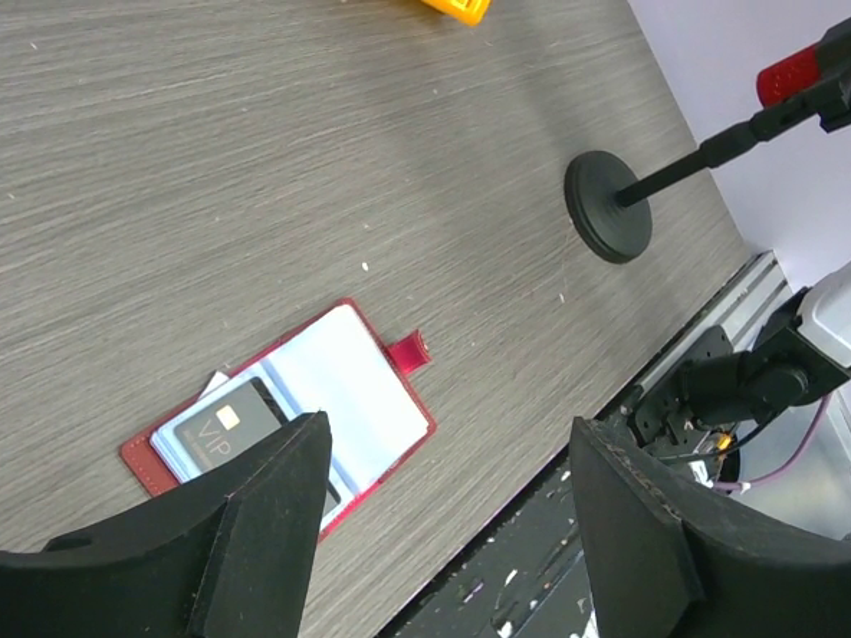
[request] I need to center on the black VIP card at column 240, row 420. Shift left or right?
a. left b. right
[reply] a.
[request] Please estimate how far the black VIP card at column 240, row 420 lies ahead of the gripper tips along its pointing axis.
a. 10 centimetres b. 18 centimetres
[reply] a.
